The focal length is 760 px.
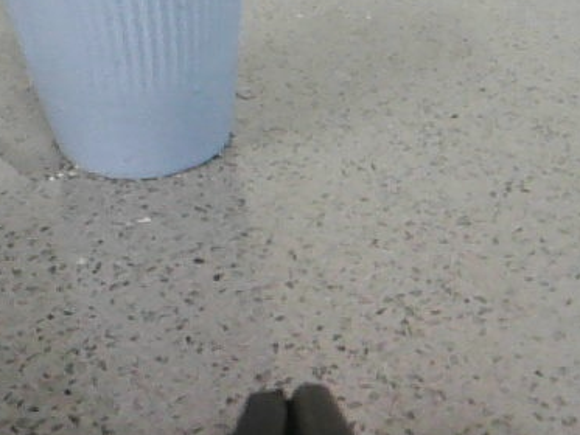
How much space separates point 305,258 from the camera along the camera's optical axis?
202 millimetres

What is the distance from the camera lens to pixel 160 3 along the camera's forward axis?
0.203 metres

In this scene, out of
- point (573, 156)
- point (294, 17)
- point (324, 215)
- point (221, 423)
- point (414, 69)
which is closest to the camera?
point (221, 423)

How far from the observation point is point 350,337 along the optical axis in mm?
178

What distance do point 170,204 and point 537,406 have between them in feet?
0.382

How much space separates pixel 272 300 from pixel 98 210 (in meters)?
0.064

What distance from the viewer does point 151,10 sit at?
0.205m

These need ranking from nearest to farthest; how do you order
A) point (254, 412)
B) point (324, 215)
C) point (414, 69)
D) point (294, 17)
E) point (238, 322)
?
point (254, 412) → point (238, 322) → point (324, 215) → point (414, 69) → point (294, 17)

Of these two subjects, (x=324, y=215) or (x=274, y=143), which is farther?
(x=274, y=143)

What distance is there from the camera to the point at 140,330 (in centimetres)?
18.0

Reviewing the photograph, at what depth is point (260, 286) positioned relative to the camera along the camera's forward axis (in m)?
0.193

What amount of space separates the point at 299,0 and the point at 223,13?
0.496 feet

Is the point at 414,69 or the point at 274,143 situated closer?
the point at 274,143

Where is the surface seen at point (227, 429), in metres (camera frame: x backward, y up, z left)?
(-0.156, -0.044, 0.013)

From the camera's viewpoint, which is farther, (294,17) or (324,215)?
(294,17)

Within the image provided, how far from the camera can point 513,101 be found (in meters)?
0.275

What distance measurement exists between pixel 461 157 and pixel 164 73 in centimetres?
9.7

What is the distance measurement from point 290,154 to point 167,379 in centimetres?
10.1

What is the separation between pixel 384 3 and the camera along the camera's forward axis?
14.03 inches

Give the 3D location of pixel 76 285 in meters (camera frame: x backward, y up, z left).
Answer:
(-0.194, -0.017, 0.054)

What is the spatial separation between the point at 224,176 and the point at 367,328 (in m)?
0.079

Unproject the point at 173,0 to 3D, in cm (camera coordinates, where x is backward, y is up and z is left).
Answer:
(-20.3, 5.7, 3.1)

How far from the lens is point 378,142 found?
252 millimetres
